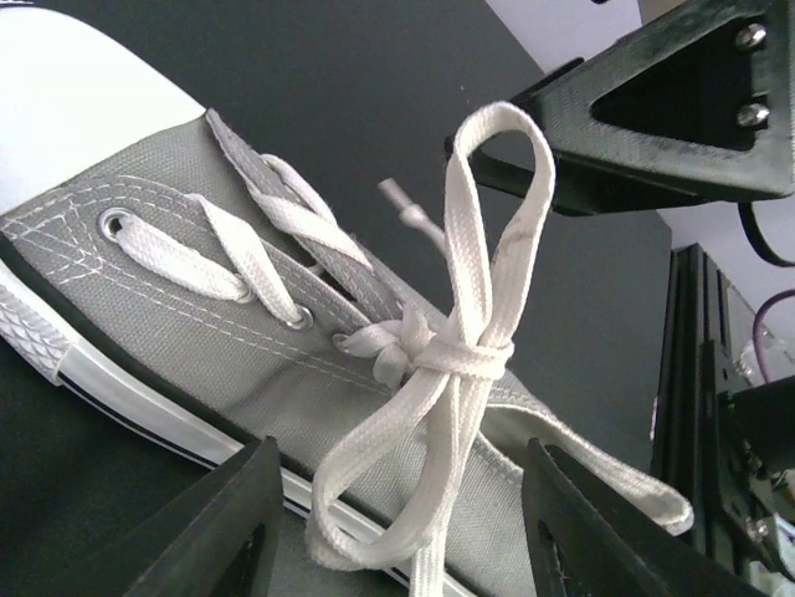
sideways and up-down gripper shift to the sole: 88mm to the left / 16mm up.
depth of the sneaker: 125mm.
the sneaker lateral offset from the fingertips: 57mm to the left.
